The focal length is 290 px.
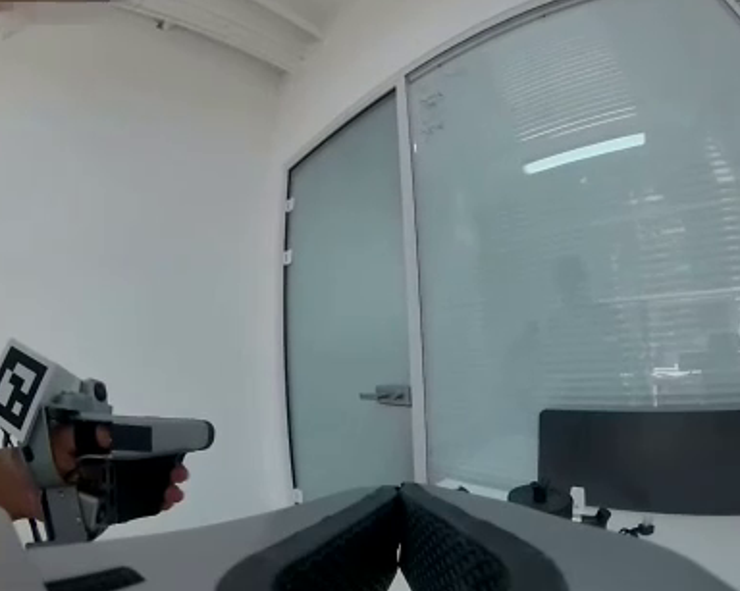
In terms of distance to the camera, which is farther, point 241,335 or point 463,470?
point 241,335

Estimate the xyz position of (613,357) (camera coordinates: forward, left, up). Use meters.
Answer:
(0.537, -0.572, -0.128)

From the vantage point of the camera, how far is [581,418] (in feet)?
1.77

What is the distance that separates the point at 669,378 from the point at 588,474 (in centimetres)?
30.0

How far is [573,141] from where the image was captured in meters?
0.67

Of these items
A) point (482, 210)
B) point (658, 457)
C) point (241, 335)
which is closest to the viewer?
point (658, 457)

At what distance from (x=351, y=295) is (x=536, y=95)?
3.301 ft

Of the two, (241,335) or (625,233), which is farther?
(241,335)

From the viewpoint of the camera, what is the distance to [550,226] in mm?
698

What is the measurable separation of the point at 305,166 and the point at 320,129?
0.23m

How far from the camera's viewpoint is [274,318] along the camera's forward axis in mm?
1711

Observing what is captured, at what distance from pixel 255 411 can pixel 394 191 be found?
55.71 inches

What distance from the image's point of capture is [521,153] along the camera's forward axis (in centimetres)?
78.1

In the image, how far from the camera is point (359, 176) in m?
1.35

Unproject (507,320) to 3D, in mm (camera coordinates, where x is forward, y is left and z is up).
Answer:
(752, -381, -63)

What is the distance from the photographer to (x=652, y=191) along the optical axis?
1.678 ft

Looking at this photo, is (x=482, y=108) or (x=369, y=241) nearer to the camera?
(x=482, y=108)

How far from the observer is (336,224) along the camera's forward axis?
142.1cm

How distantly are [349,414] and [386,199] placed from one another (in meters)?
0.92

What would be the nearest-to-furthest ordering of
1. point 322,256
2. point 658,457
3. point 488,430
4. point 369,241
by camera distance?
point 658,457 < point 488,430 < point 369,241 < point 322,256

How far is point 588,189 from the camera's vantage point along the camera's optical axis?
0.63m

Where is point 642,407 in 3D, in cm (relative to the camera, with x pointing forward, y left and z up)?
(46.4, -62.1, -23.6)

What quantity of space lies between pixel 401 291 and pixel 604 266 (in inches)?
25.93
